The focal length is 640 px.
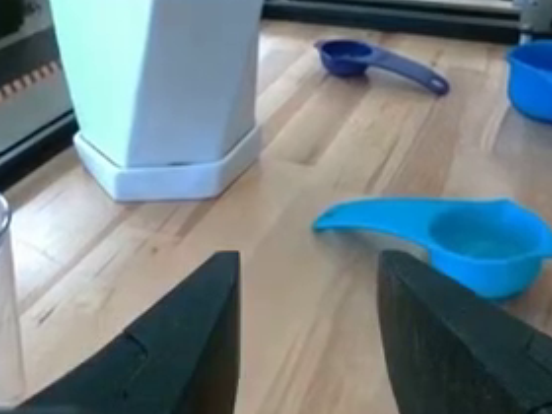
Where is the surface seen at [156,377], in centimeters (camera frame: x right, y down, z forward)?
(-1.2, 1.7, 6.4)

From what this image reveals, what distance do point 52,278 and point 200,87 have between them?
0.140 meters

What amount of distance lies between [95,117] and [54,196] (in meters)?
0.063

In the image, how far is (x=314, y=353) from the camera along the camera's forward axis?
1.002 feet

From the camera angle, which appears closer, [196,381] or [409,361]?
[196,381]

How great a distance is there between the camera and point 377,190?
43.0 centimetres

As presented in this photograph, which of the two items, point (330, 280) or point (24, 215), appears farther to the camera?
point (24, 215)

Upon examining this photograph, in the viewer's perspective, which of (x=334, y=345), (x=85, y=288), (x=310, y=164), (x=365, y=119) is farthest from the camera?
(x=365, y=119)

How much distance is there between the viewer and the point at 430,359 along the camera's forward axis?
8.3cm

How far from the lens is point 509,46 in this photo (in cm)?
68.0

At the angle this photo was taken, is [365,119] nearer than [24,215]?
No

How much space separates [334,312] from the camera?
32.9 centimetres

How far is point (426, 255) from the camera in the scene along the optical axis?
0.365 meters

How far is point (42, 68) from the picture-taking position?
10.204 feet

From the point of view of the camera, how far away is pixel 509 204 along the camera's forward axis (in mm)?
355

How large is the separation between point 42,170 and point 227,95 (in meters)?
0.156

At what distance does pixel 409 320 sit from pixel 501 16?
717mm

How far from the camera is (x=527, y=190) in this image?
16.88 inches

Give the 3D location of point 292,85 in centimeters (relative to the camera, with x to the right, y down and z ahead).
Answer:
(1.5, -11.3, 59.1)

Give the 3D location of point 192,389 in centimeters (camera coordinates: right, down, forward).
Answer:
(-0.8, 1.8, 6.4)

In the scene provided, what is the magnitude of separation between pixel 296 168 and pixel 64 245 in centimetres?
16.9

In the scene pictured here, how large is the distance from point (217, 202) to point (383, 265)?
31.8cm

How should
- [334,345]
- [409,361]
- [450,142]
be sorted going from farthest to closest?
[450,142] > [334,345] > [409,361]
